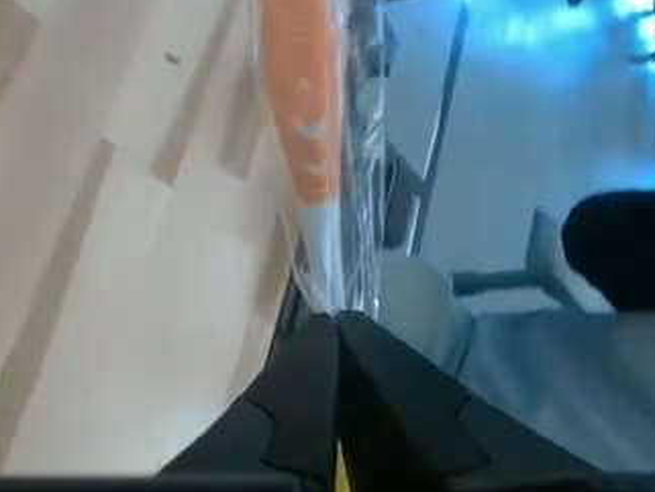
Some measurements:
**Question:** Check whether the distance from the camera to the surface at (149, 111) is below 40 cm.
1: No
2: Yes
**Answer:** 2: Yes

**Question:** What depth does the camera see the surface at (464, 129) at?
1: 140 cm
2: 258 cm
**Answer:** 2: 258 cm

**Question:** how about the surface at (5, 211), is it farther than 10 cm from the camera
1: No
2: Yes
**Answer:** 2: Yes

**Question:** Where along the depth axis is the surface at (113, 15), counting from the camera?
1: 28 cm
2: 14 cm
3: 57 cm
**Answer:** 1: 28 cm

